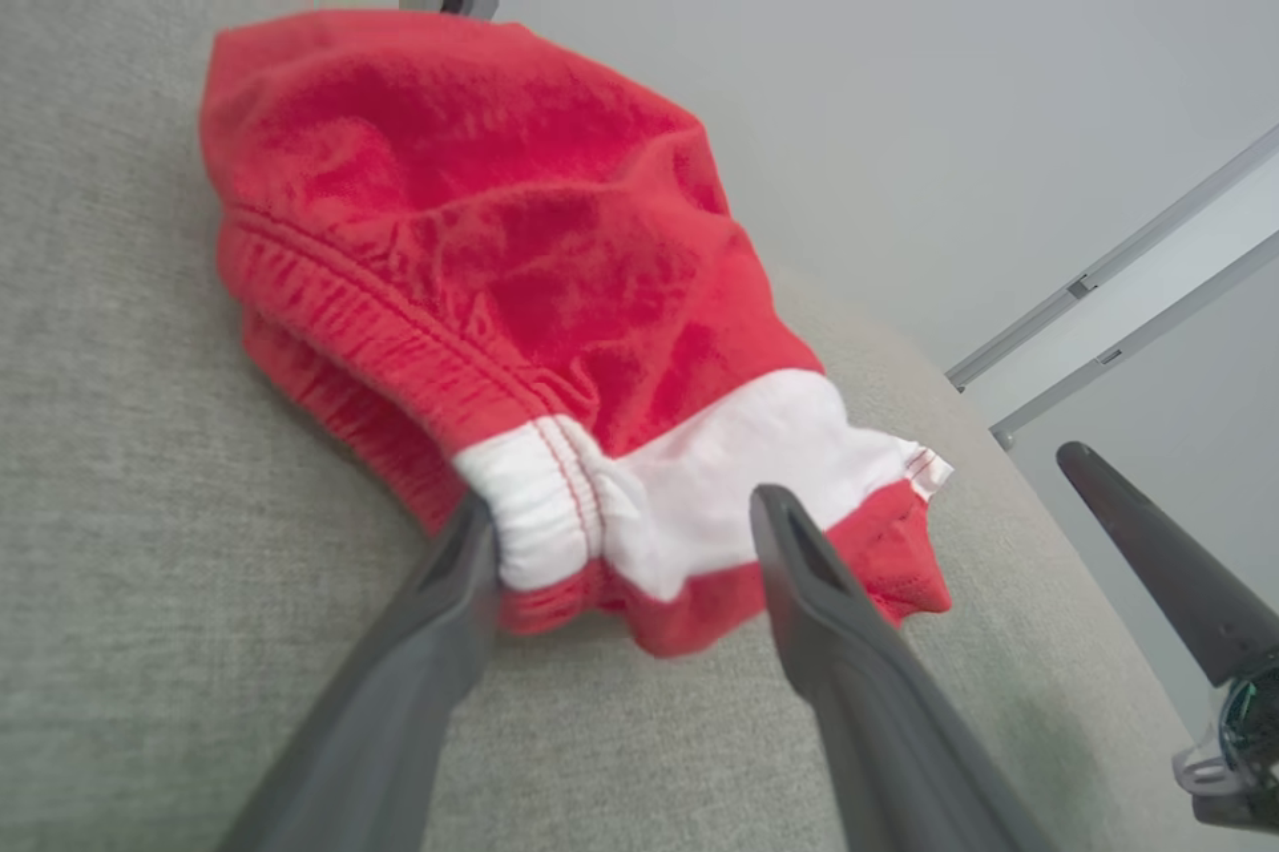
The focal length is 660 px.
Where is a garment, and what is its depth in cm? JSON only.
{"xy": [491, 267], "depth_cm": 11.5}
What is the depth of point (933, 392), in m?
0.464
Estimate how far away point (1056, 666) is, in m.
0.315
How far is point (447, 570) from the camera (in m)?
0.085
